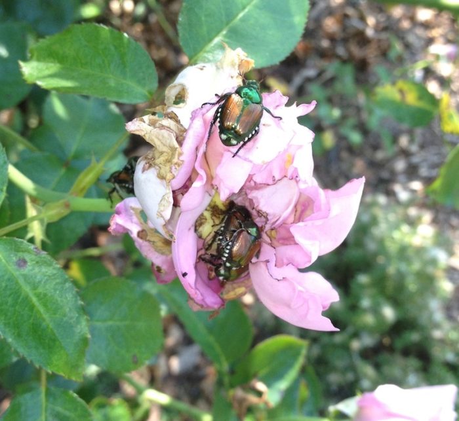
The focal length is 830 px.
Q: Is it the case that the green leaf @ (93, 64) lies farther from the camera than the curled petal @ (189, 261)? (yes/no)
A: yes
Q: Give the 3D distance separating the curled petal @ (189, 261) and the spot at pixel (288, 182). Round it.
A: 2 centimeters
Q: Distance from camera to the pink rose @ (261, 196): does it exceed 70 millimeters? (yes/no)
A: yes
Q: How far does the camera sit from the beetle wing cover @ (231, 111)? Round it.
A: 14 centimeters
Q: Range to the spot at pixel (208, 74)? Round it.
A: 15 centimeters
